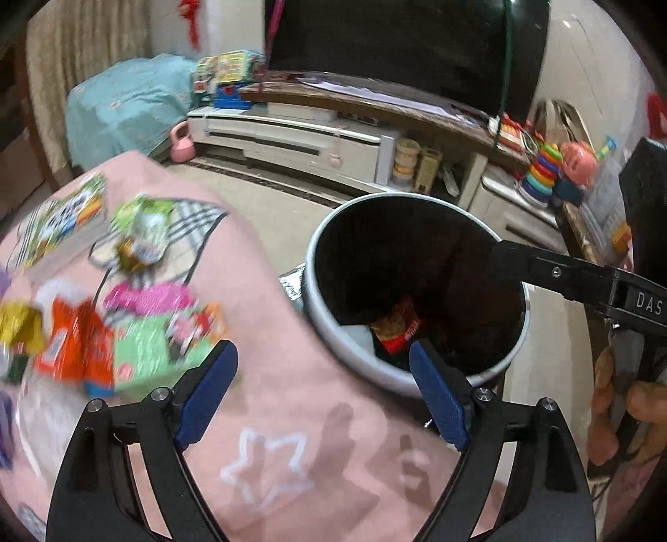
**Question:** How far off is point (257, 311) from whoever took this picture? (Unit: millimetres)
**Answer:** 193mm

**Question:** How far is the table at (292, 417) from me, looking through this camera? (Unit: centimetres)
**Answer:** 14.5cm

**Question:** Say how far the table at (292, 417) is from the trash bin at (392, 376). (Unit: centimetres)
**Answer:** 6.8cm

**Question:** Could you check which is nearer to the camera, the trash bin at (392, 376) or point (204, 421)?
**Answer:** point (204, 421)

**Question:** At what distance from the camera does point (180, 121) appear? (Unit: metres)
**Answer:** 1.202m

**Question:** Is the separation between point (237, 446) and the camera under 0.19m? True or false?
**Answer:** true

